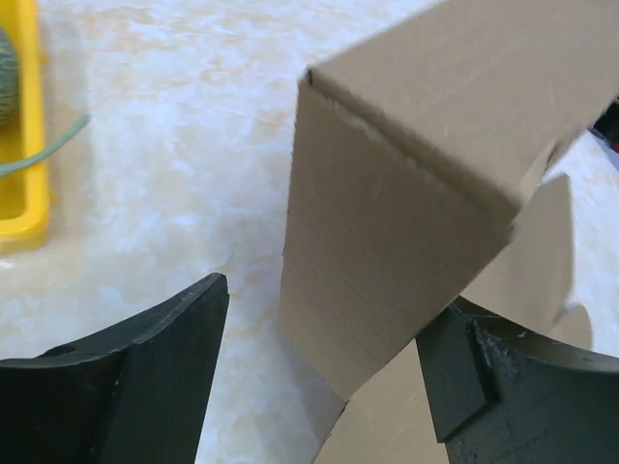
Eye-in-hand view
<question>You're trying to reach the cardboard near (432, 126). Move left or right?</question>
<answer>right</answer>
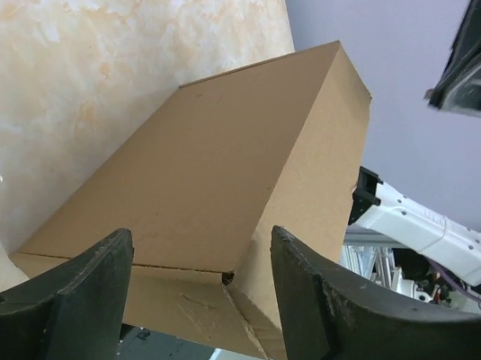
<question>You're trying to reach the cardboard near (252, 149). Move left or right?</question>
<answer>right</answer>
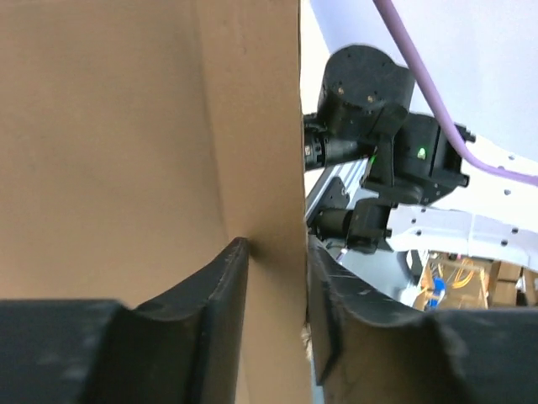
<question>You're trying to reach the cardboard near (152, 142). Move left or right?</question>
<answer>left</answer>
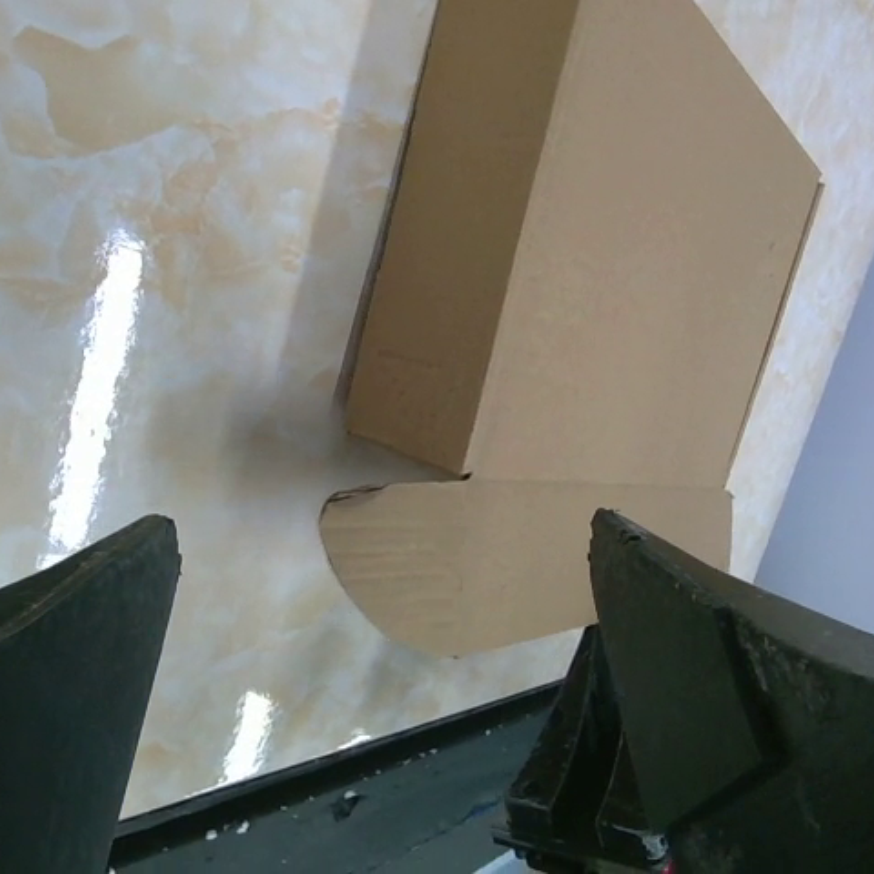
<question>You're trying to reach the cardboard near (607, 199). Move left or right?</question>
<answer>right</answer>
